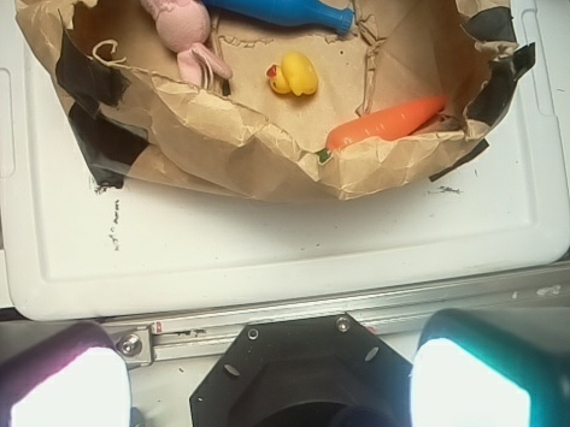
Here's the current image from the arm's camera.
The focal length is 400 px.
How much distance separates the camera from the surface at column 522, row 42? (Unit: centimeters) Format: JSON
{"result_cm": 30.0}
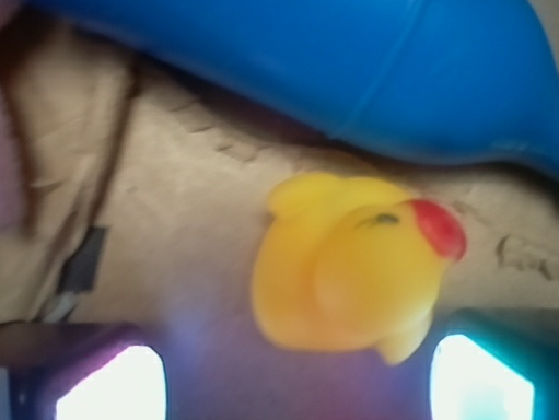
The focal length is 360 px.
How much distance separates the camera from the surface at column 124, row 154? (Unit: centimeters) Format: JSON
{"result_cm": 7.0}
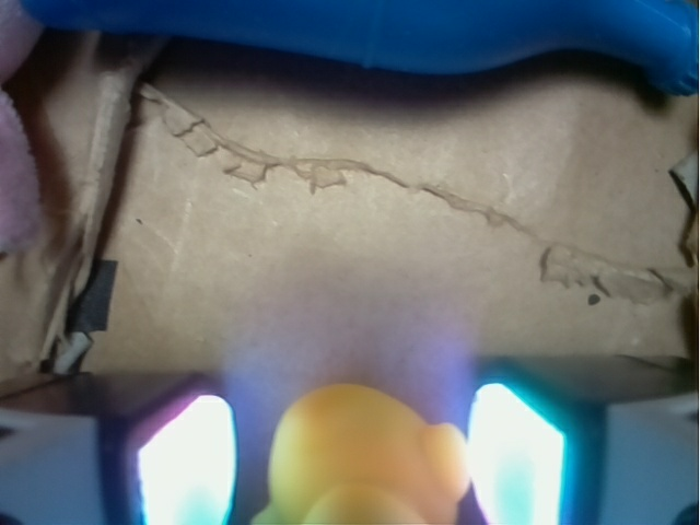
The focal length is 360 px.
How much distance separates the camera from the surface at column 360, row 90? (Unit: centimeters) Format: JSON
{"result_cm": 6.5}
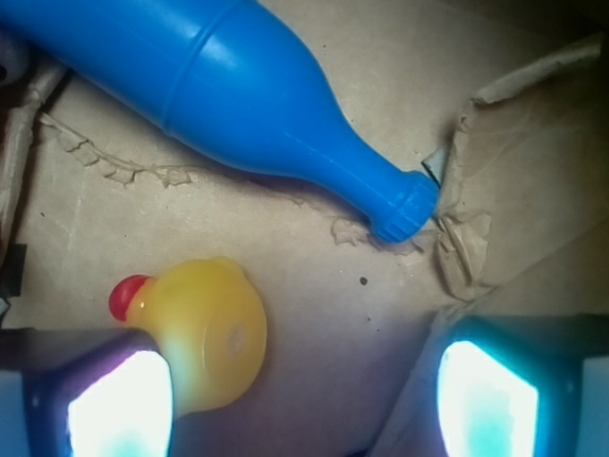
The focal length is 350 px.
How much distance separates the camera from the surface at column 483, row 81? (Unit: centimeters) Format: JSON
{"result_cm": 9.4}
